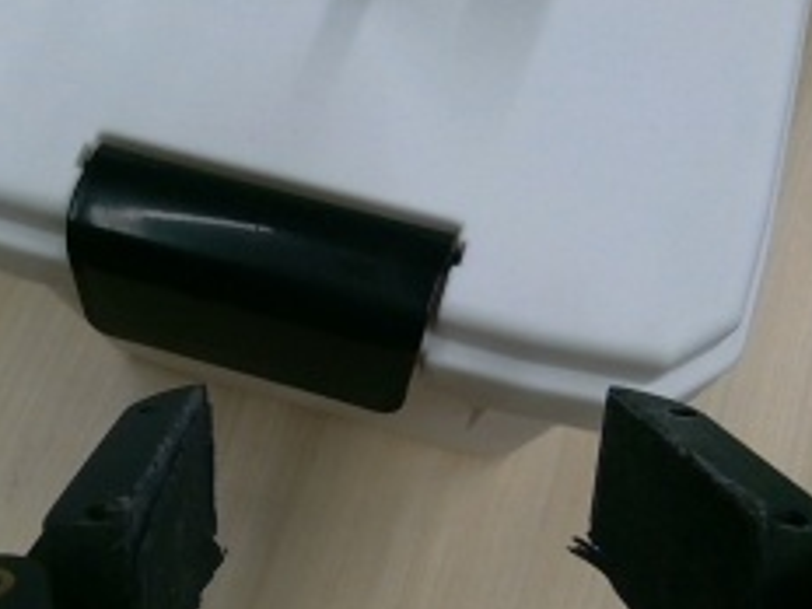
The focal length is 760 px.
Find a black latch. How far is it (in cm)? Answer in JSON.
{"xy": [271, 281], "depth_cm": 13.3}
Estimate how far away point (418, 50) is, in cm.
14.3
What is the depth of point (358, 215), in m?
0.133
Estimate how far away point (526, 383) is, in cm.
13.6
